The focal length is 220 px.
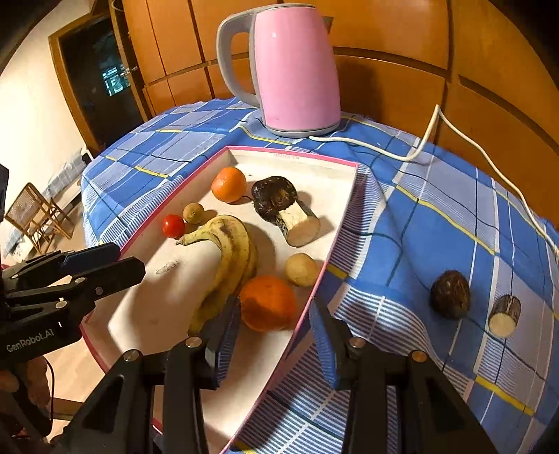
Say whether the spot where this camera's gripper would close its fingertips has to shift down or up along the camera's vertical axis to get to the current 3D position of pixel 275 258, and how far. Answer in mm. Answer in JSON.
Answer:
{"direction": "up", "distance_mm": 24}

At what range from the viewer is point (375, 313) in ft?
0.450

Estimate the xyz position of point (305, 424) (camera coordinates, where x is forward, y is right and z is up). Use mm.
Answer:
(105, 20, -120)

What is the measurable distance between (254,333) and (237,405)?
0.186 feet

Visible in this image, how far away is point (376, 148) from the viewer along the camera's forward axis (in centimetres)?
28.0

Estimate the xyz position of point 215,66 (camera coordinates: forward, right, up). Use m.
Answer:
(0.541, -0.209, 0.621)

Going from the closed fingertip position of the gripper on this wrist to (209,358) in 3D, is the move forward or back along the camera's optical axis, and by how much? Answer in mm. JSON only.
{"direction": "back", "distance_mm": 59}

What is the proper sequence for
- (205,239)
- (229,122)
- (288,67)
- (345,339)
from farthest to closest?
(229,122) > (288,67) > (205,239) > (345,339)

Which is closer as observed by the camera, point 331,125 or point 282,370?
point 282,370

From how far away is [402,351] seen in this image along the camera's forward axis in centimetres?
10.8

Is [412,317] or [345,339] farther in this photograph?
[412,317]

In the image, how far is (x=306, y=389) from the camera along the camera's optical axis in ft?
0.398

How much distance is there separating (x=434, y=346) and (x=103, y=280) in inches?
9.43

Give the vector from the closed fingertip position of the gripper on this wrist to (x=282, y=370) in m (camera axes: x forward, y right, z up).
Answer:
(0.002, 0.004, -0.051)

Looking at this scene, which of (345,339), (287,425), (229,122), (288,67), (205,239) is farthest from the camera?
(229,122)

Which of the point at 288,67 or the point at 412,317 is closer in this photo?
the point at 412,317

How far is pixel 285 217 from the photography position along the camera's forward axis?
0.179 m

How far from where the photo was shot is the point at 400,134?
0.322m

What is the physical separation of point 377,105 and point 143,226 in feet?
1.568

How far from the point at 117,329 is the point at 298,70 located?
39.7 cm

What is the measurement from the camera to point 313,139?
319 mm

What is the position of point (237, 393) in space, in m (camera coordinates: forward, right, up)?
(0.122, -0.026, -0.104)

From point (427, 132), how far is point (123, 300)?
429 mm

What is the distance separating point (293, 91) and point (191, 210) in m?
0.235

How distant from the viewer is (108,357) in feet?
0.423

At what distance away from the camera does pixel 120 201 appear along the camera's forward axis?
300 mm

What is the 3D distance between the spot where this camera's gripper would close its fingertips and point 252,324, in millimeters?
22
